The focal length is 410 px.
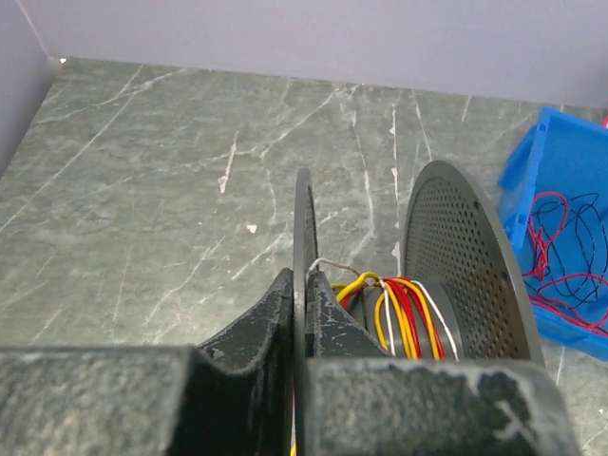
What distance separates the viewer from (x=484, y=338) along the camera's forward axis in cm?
13.4

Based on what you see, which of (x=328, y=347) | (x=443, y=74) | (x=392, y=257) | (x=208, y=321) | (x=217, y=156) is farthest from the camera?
(x=443, y=74)

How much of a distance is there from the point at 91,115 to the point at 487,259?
1.970 feet

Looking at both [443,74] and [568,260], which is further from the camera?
[443,74]

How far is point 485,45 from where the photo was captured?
56.5 cm

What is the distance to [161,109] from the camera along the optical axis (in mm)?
595

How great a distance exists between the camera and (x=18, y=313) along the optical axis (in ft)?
1.469

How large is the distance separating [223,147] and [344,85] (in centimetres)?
21.5

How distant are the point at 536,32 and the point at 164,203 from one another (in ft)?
1.787

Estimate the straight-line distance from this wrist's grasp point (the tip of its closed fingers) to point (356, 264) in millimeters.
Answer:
343

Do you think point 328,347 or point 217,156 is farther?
point 217,156

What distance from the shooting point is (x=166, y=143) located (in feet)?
1.854

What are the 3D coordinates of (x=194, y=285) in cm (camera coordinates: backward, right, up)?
(-46.8, -12.3, -6.5)

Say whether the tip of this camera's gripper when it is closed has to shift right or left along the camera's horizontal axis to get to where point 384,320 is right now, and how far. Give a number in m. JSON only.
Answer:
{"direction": "right", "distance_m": 0.031}

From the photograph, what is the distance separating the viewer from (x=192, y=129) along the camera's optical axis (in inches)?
22.80

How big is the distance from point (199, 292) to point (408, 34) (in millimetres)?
441

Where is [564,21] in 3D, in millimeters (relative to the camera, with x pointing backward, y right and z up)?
(-525, 347, 275)

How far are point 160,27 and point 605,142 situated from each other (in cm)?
60.2

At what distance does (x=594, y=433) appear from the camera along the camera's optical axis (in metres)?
0.401

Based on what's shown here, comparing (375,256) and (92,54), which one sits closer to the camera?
(375,256)

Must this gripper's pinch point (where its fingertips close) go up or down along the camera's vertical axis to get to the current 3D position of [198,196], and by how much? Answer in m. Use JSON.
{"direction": "up", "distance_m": 0.059}

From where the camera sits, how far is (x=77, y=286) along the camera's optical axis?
18.27 inches

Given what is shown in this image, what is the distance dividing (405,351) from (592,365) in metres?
0.413

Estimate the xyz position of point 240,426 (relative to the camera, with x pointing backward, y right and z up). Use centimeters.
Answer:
(-5.3, -0.8, -2.6)

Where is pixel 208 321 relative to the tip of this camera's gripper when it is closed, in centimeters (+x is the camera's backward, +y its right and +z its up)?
(-29.9, -10.4, -8.3)

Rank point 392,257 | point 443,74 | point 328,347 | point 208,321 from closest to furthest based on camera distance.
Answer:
point 328,347 → point 208,321 → point 392,257 → point 443,74

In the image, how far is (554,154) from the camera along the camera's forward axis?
1.630ft
